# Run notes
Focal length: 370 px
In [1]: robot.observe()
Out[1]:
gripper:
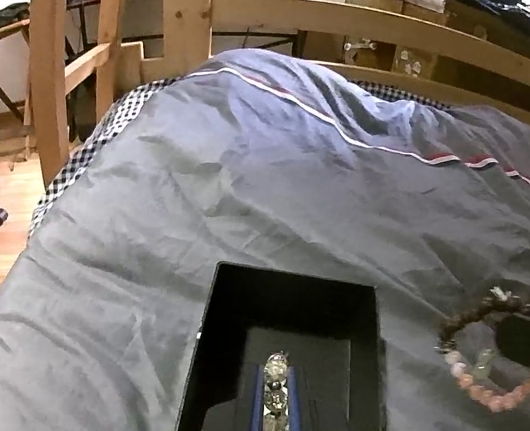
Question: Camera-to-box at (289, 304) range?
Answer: 276 millimeters

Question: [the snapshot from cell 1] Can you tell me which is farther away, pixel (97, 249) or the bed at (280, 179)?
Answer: the bed at (280, 179)

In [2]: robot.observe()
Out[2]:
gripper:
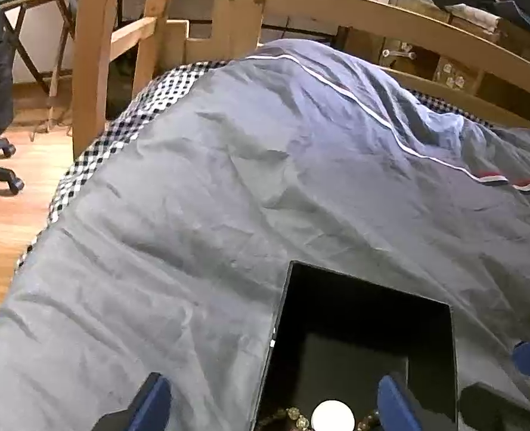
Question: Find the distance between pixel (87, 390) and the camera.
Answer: 170 millimeters

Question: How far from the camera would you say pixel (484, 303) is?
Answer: 298 millimeters

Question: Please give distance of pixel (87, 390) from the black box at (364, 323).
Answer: 193 millimeters

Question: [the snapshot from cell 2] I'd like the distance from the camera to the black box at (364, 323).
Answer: 254 millimeters

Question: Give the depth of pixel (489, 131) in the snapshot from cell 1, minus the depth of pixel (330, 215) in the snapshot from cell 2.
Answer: 260 millimeters

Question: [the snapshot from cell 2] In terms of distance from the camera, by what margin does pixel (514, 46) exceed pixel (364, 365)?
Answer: 439 millimeters

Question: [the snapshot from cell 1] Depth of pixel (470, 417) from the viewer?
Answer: 229 millimeters

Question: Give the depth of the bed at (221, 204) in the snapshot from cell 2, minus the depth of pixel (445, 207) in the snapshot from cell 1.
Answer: -126 millimeters

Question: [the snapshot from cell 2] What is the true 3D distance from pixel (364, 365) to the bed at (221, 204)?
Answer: 170 millimeters

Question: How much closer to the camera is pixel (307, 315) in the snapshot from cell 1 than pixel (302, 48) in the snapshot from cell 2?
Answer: 204 millimeters

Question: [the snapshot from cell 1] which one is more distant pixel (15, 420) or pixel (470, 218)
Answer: pixel (470, 218)

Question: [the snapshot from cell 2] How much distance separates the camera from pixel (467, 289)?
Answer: 306 millimeters

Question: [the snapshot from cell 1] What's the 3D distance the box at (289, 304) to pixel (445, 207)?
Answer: 266 millimeters

